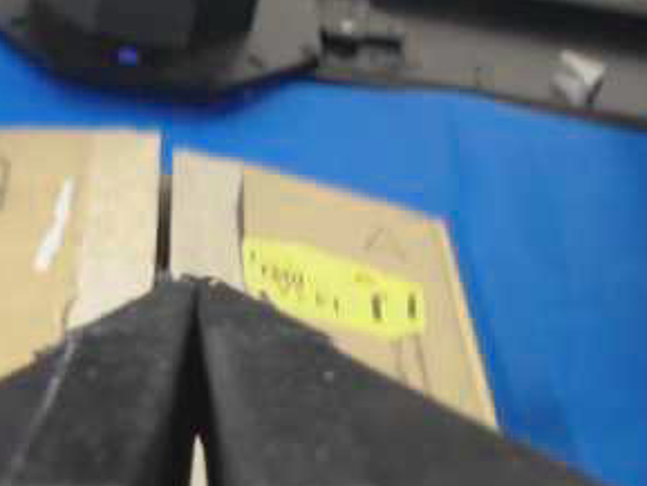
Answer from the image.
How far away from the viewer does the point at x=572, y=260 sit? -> around 28.9 inches
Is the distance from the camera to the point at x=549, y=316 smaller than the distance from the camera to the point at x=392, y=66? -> yes
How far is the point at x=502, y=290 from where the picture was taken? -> around 27.4 inches
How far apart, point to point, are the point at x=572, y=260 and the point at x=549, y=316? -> around 2.3 inches
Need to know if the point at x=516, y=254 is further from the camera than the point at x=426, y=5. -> no
